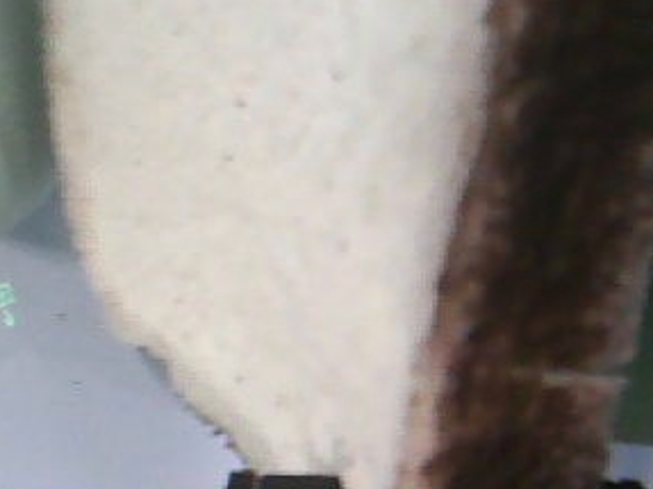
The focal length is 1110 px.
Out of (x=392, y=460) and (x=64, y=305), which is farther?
(x=64, y=305)

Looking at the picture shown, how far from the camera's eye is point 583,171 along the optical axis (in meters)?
0.074

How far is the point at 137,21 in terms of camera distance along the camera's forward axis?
0.499 ft

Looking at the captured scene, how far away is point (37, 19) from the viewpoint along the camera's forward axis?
0.679ft

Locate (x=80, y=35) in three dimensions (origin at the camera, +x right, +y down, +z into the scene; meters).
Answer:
(-0.036, -0.031, 0.170)

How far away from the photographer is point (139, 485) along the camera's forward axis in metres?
0.347

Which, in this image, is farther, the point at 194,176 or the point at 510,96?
the point at 194,176

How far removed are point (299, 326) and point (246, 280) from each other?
0.014 m

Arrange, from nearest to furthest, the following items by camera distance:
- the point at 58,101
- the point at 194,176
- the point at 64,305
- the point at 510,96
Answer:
1. the point at 510,96
2. the point at 194,176
3. the point at 58,101
4. the point at 64,305

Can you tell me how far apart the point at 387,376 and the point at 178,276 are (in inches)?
2.40

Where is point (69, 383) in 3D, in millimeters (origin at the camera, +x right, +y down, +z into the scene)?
(-78, 43, 350)

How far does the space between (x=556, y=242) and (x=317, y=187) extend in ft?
0.141

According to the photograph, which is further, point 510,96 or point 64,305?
point 64,305

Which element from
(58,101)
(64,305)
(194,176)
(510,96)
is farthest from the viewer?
(64,305)

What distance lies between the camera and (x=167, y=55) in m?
0.146

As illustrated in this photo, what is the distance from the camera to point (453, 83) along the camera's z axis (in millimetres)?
81

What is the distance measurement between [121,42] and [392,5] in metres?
0.072

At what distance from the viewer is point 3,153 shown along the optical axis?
0.204 m

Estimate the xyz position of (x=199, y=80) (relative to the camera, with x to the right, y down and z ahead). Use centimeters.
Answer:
(-1.5, -2.0, 13.8)

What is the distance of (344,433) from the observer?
116mm

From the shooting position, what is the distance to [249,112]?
0.418ft

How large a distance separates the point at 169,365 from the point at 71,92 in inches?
1.78

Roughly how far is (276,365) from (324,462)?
15 mm
